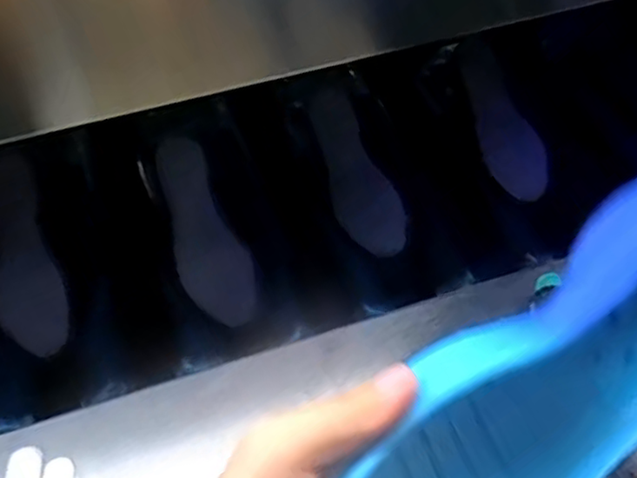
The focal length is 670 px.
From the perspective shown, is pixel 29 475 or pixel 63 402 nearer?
pixel 29 475

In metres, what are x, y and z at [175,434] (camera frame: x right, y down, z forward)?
(-0.125, 0.171, 0.595)

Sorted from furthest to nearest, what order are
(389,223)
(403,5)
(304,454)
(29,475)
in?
(403,5), (389,223), (29,475), (304,454)

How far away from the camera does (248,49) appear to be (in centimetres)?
78.1

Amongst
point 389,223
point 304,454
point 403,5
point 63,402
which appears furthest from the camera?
point 403,5

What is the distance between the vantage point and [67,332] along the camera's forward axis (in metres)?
0.70

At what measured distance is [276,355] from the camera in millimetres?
621

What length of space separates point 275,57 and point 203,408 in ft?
1.32

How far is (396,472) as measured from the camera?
0.763ft

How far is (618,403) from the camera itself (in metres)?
0.28

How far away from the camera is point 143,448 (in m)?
0.59

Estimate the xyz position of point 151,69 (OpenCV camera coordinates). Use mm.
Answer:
(-197, -201, 806)

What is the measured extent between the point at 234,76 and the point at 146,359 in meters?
0.34

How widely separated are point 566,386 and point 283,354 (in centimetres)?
38.1

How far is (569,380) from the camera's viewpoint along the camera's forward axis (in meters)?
0.27

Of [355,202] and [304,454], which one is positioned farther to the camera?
[355,202]

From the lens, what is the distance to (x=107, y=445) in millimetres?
588

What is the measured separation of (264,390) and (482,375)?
1.288 ft

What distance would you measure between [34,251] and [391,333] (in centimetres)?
38.3

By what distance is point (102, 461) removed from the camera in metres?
0.58

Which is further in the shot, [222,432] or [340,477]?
[222,432]

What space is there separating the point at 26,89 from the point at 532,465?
72.3 centimetres

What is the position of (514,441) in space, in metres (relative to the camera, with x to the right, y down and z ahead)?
(0.077, 0.079, 0.261)
